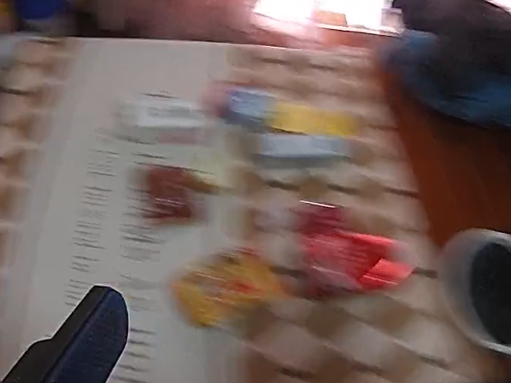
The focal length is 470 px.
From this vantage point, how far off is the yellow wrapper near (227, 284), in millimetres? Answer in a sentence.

From the viewpoint of this photo, the yellow wrapper near (227, 284) is 496 millimetres away.

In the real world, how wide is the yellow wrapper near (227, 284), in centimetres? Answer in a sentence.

The span of the yellow wrapper near (227, 284) from edge to edge is 7.5 centimetres.

